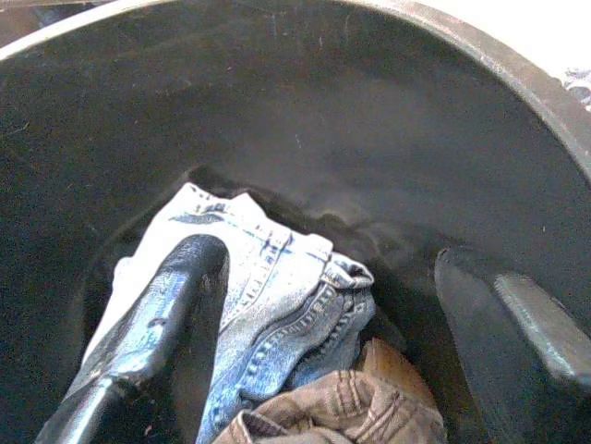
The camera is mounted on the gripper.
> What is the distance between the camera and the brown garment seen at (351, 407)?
About 213 millimeters.
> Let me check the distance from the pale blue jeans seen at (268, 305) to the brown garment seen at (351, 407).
About 99 millimeters.
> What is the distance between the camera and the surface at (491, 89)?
About 122 millimeters.
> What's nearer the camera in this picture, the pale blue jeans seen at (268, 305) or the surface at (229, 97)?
The surface at (229, 97).
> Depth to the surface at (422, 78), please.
About 152 millimeters.
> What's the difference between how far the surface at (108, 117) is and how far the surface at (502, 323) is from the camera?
About 166 millimeters.
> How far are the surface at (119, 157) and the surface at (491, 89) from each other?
About 237 millimeters.
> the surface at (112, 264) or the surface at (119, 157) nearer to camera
The surface at (119, 157).
